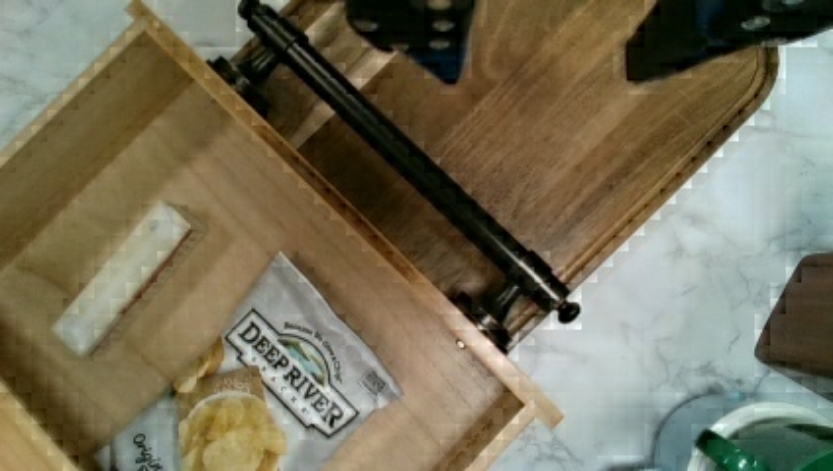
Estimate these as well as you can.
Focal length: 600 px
How long is the pale block from one end to the other?
0.116 m.
the pale block broader than 0.06 m
No.
how far away is the pale block from the camera in this shot
0.416 m.
The chip bag is how far from the camera?
0.400 m.
